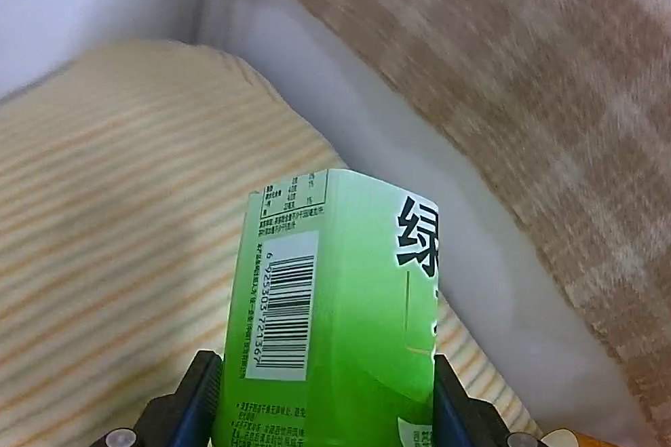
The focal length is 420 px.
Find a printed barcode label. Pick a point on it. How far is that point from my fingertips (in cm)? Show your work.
Where the fingertips would meet: at (318, 358), depth ≈ 12.9 cm
Printed barcode label: at (288, 260), depth ≈ 10.0 cm
Forward = object depth - fingertip depth = 10.0 - 12.9 = -2.9 cm
Right of the fingertips ≈ -0.7 cm
Down from the fingertips ≈ -3.3 cm
Straight-line distance = √(forward² + right² + down²) = √((-2.9)² + (-0.7)² + (-3.3)²) = 4.4 cm
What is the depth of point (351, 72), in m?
0.228
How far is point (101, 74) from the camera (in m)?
0.232
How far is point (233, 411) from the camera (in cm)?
9.2
